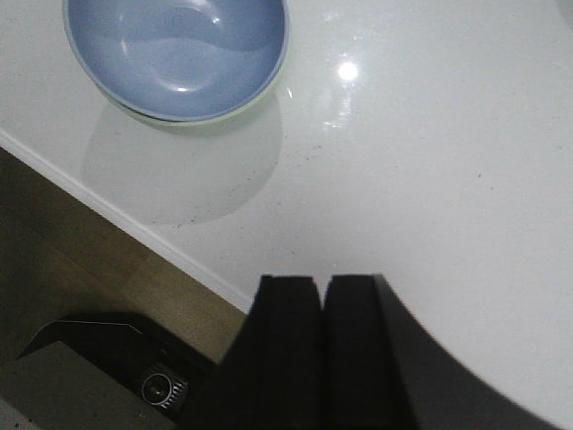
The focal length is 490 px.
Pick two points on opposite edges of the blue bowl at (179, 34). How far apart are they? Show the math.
Real span ≈ 13.2 cm
Opposite edges: (68, 38), (287, 38)
Apparent span = 287 − 68 = 219 px
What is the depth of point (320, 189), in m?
0.351
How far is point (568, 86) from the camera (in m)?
0.385
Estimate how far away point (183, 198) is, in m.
0.346
